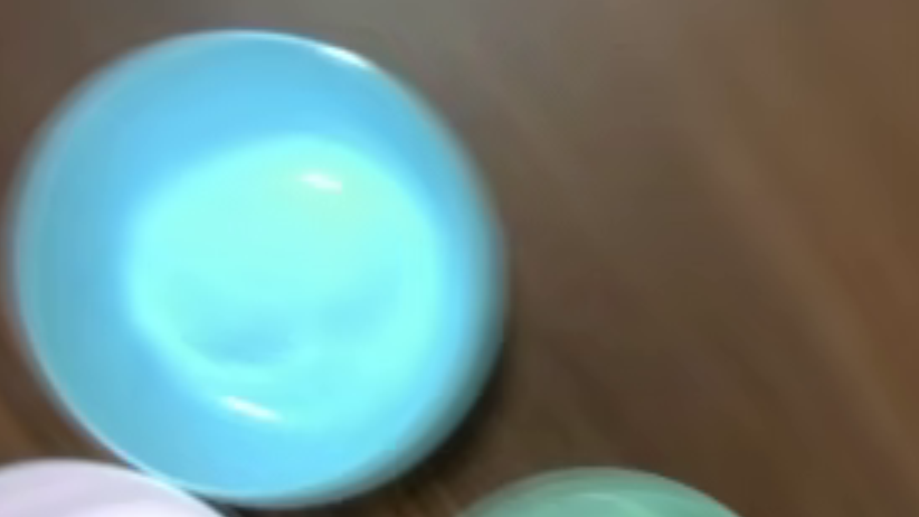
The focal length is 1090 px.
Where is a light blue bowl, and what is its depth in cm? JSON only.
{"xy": [256, 229], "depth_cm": 31.9}
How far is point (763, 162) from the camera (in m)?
0.333
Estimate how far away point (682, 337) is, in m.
0.337
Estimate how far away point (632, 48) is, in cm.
32.6
